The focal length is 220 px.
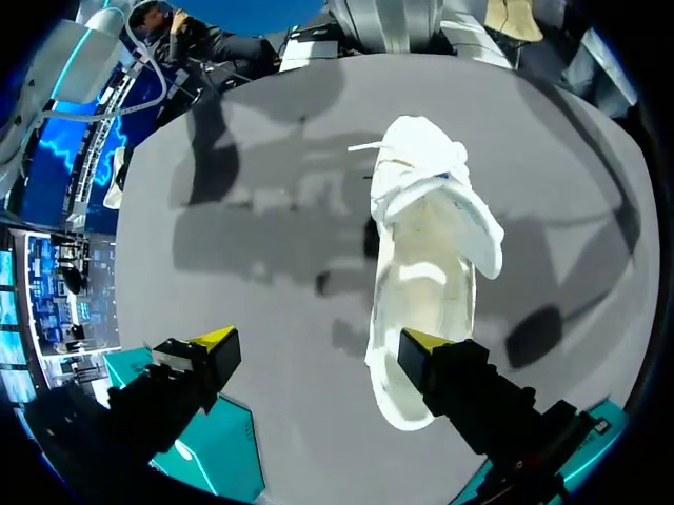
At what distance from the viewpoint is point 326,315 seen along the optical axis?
25.4 cm

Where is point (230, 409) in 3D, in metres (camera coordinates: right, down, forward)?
(-0.169, 0.266, 0.278)

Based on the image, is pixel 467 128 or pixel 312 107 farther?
pixel 312 107

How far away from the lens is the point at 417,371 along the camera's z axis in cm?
7.7

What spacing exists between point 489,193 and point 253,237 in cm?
30.6

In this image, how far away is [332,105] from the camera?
26.8 centimetres

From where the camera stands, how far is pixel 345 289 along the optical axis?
0.819 ft

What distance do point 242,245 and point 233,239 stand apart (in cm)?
2.1

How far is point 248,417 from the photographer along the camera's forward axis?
27.1cm

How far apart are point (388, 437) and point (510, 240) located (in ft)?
0.972

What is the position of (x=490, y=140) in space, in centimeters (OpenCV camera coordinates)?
(20.3, -14.2, 20.3)

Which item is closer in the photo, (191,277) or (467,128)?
(467,128)

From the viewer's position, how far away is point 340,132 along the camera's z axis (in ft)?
0.859

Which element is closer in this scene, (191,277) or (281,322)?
(281,322)

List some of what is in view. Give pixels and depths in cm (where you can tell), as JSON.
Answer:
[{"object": "white shoe", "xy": [427, 264]}, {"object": "table", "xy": [264, 158], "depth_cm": 29.4}]

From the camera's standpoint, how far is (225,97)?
344 mm

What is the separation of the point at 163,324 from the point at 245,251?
287 mm

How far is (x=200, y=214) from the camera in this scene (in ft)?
1.080
